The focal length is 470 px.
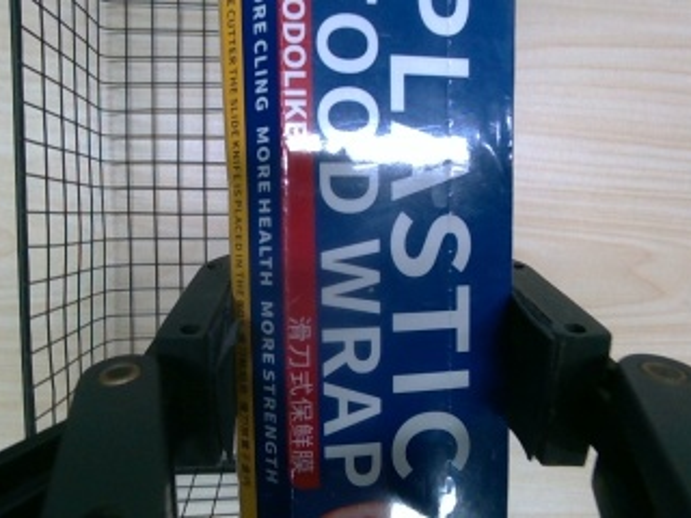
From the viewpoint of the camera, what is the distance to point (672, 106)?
0.268 metres

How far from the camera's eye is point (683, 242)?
0.276 metres

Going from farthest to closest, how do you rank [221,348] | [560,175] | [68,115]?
[560,175] > [68,115] > [221,348]

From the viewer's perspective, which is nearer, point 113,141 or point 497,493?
point 497,493

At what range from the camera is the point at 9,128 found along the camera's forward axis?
22.3cm

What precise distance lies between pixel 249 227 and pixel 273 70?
0.082 feet

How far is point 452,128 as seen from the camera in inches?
3.10

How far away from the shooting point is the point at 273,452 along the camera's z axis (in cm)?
7.7

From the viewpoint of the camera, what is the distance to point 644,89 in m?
0.265

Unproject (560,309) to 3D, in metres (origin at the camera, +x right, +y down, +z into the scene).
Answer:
(0.035, 0.008, 0.080)

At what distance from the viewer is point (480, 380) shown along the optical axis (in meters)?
0.083

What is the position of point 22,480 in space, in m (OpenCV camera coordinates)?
(-0.043, 0.029, 0.059)

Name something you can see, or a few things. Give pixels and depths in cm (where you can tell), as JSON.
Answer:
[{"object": "basket mesh", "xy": [76, 216]}, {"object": "long blue plastic wrap box", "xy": [398, 260], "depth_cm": 7.8}]

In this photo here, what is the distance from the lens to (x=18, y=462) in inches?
2.30

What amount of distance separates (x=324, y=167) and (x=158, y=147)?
18.7cm

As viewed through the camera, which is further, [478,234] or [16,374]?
[16,374]

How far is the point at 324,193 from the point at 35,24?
233 mm
